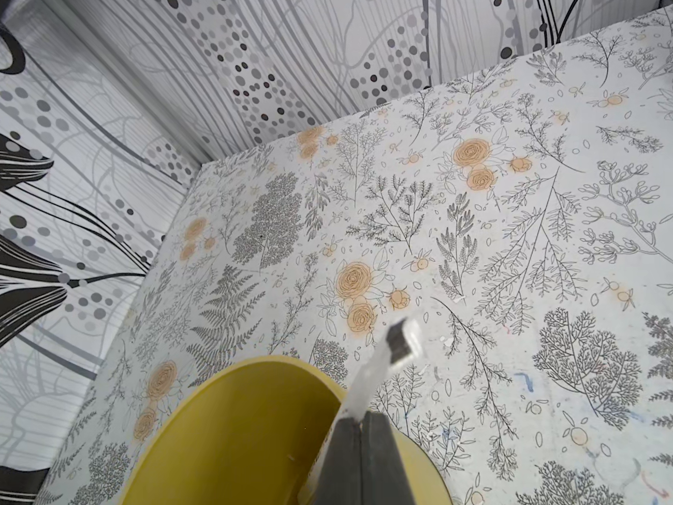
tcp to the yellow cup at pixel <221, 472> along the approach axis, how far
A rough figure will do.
4 centimetres more.
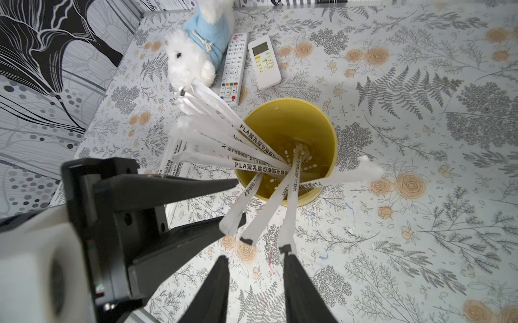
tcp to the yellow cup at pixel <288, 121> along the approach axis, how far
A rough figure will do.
18 centimetres more.
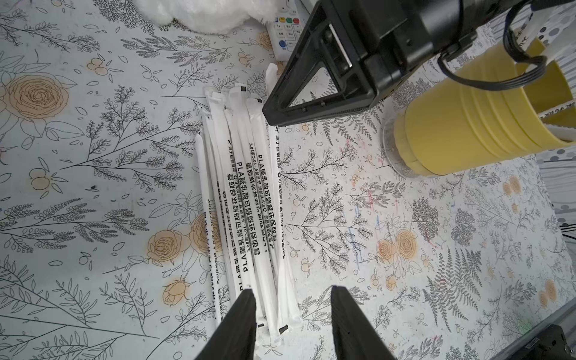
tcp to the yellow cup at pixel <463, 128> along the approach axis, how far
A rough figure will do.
15 centimetres more.
